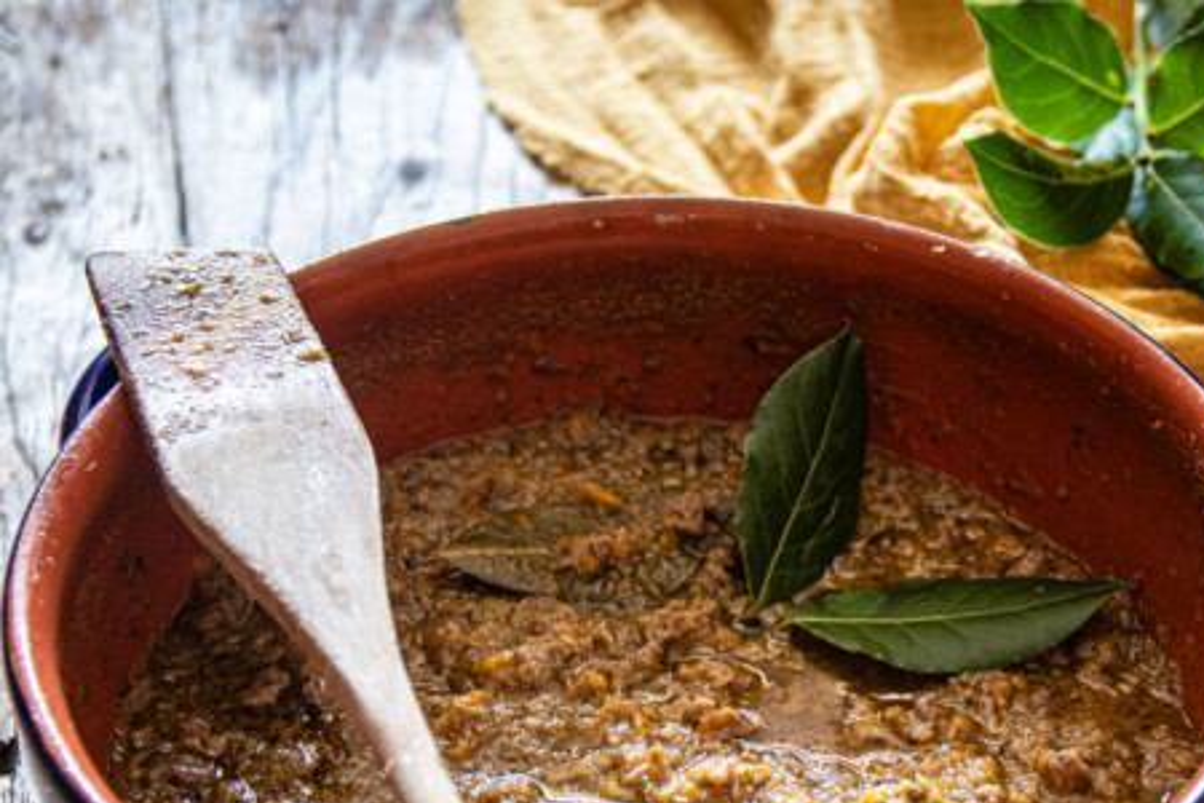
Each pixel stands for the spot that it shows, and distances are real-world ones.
The direct distance between point (975,598) and point (795,547) works out to 4 cm.
The distance from the camera to the green bay leaf located at (953,619) is 51 cm.
Point (1135,4) sits 69 cm from the camera.
From the lens, point (975,598) is about 51 cm away.
In this image, the depth of point (795,547) is roughly 53 cm.
Point (57,550) lies at roughly 46 cm from the camera.
From the green bay leaf located at (953,619) to point (1135,4) it is 25 cm.
